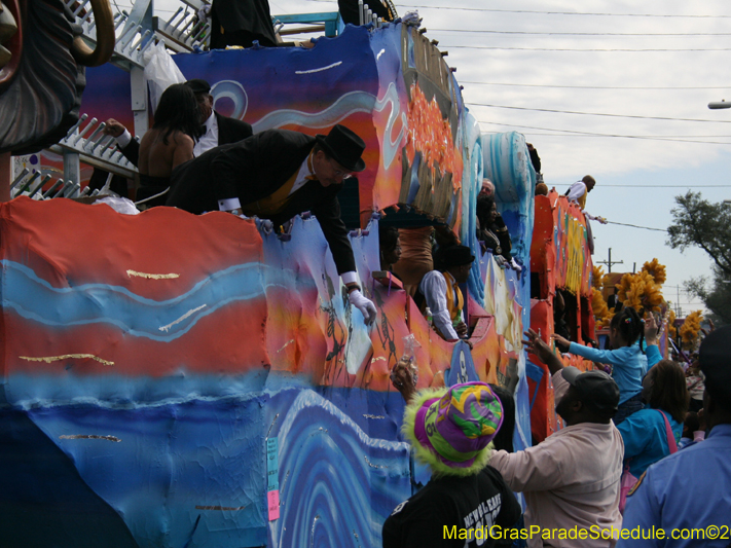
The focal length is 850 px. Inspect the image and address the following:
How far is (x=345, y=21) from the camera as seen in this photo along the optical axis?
7663 millimetres

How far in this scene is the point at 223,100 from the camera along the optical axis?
690cm

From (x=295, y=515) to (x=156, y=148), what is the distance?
2453mm

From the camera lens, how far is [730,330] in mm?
2634

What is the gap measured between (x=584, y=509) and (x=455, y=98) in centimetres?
543

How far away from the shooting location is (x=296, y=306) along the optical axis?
4.48m

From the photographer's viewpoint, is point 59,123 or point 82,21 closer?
point 59,123

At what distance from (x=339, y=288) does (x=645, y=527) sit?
2898mm

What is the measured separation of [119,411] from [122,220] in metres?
0.86

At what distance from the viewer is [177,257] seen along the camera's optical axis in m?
3.90

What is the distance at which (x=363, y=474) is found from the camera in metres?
5.22

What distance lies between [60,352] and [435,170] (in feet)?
15.4

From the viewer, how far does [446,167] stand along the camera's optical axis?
806 centimetres

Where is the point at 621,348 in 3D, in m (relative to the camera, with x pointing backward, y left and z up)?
(-7.33, -2.19, -0.63)

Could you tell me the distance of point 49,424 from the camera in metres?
3.55

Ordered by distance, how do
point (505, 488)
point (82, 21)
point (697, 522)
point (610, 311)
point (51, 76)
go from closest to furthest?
point (697, 522) < point (505, 488) < point (51, 76) < point (82, 21) < point (610, 311)

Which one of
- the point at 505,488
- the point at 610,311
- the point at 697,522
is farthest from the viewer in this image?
the point at 610,311

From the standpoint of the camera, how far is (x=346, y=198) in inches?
255

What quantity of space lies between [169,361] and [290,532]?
3.50 ft

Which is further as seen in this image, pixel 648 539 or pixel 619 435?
pixel 619 435

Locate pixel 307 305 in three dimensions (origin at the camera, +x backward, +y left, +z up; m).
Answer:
(-4.62, 0.31, -0.17)

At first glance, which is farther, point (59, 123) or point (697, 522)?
point (59, 123)

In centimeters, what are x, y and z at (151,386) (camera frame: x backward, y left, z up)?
(-376, 94, -49)
